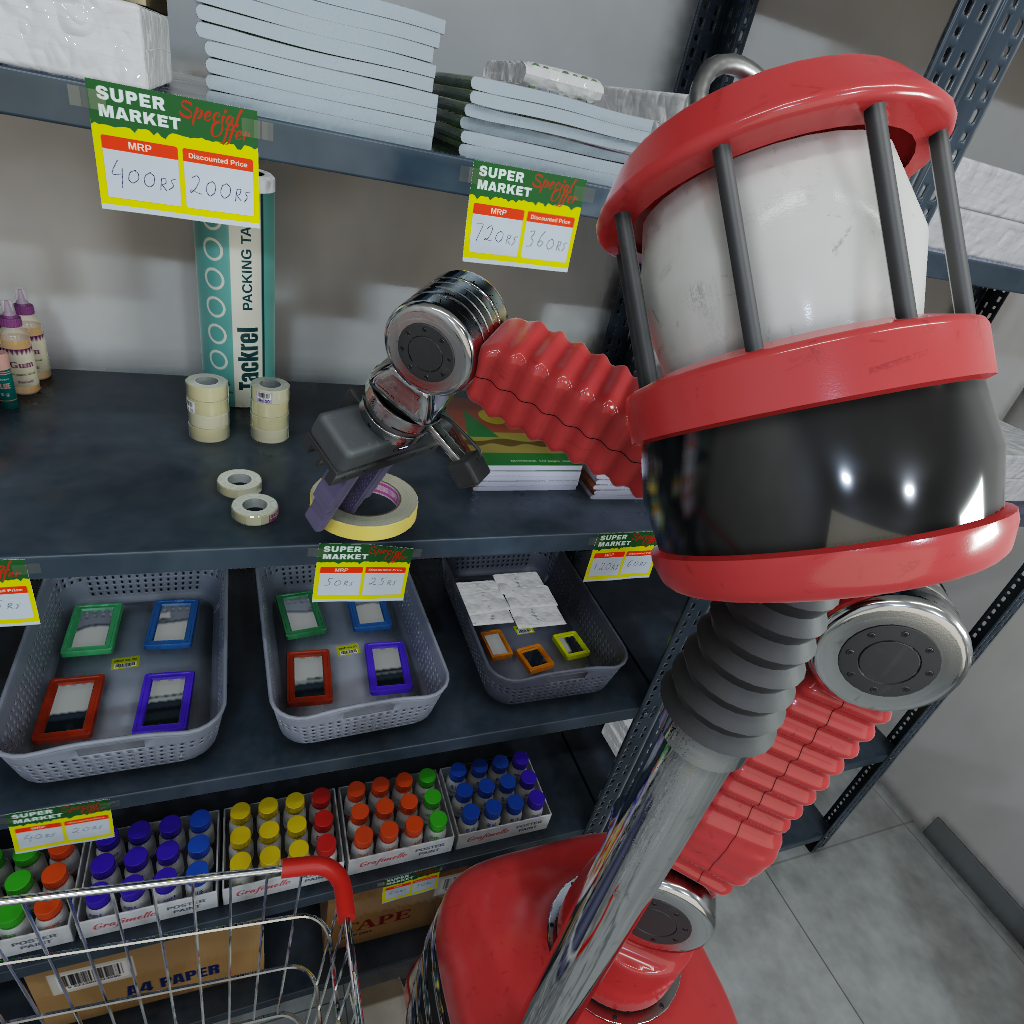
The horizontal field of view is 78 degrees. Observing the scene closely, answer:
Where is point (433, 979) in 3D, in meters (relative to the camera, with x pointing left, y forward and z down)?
(0.119, 0.954, 0.707)

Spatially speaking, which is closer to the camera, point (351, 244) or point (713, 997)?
point (713, 997)

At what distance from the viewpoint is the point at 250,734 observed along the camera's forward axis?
3.061 ft

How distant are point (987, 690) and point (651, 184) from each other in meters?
2.213

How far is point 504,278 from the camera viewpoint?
1.102 m

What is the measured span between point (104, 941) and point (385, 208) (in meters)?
1.241

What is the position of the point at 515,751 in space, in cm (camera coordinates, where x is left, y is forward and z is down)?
(-0.8, 146.0, 55.4)

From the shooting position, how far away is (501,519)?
0.823 m

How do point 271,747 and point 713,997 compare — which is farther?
point 271,747

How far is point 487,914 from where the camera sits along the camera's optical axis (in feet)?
2.652

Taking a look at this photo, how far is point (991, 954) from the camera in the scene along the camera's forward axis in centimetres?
176.9

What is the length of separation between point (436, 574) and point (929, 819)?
6.209 ft

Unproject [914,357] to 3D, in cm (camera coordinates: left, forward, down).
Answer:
(-14.9, 23.3, -5.7)

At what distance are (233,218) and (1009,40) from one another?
2.544 ft

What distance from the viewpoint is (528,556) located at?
1392mm

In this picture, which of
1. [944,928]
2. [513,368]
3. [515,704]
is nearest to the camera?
[513,368]

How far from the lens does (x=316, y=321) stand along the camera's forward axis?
1.038 metres

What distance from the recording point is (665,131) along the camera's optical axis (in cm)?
26.5

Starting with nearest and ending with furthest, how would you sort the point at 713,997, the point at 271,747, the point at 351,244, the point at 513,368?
the point at 513,368 < the point at 713,997 < the point at 271,747 < the point at 351,244

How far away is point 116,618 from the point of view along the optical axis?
1.047 m

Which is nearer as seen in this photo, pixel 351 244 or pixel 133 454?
pixel 133 454

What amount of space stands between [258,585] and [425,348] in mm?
761

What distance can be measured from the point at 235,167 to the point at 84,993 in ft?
4.753
